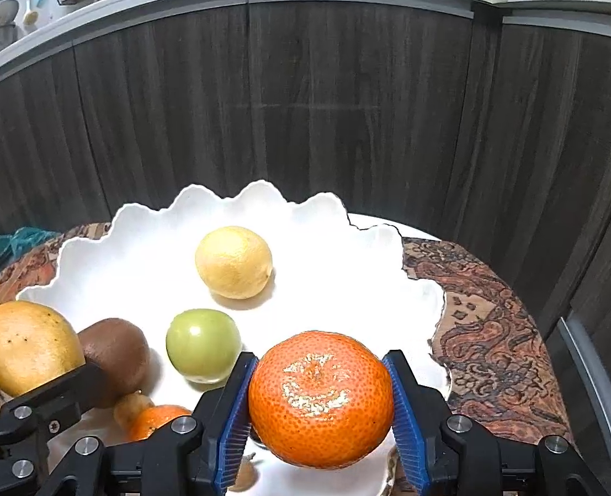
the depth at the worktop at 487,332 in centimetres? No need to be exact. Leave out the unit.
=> 23
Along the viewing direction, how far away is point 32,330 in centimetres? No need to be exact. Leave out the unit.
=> 11
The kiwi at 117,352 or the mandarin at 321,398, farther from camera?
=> kiwi
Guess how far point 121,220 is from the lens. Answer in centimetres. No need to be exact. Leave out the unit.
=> 26
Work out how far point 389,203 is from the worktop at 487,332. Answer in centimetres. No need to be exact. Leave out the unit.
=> 48
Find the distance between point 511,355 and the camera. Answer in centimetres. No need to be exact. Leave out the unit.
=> 21
